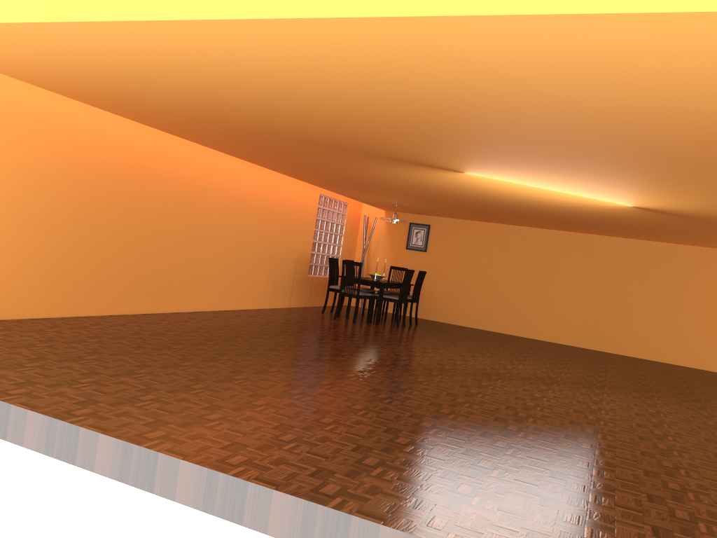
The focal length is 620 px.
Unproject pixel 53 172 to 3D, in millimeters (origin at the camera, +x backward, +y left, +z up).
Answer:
(-4994, 2452, 774)

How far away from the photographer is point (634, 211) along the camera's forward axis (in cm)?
618

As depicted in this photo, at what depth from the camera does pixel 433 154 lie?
15.2 ft

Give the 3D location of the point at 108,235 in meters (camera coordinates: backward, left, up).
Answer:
(-5.61, 2.26, 0.30)

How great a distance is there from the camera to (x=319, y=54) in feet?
8.75

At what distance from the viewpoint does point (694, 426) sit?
4.55 m

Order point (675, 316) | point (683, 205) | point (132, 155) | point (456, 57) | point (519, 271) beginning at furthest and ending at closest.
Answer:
point (519, 271) → point (675, 316) → point (132, 155) → point (683, 205) → point (456, 57)

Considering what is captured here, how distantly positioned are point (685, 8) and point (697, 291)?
318 inches

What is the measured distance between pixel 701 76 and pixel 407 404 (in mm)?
2457

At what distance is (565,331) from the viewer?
373 inches

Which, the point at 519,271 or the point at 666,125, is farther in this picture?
the point at 519,271

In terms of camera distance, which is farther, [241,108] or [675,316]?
[675,316]

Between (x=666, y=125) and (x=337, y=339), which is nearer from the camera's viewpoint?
(x=666, y=125)

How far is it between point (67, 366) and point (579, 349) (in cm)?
729

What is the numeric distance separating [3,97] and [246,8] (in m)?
3.05

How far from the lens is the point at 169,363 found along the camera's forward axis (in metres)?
4.10

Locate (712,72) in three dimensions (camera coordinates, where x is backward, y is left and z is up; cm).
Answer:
(-222, -126, 70)

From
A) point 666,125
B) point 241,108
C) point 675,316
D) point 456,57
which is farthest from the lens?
point 675,316

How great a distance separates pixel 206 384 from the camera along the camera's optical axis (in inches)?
144

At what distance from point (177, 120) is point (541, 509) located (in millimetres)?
3789

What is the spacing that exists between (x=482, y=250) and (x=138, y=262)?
574 cm

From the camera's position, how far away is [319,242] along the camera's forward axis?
956 cm

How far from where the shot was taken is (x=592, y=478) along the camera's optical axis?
2.94 metres
